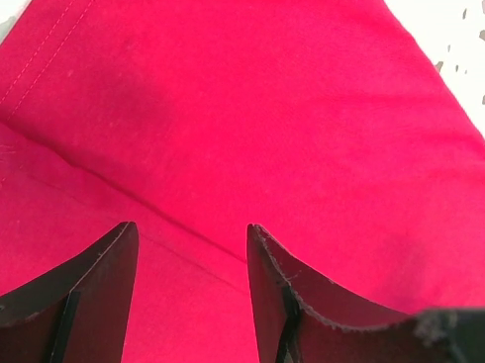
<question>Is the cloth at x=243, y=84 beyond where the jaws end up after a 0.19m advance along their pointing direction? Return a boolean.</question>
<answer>false</answer>
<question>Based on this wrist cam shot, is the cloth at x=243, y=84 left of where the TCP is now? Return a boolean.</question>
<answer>false</answer>
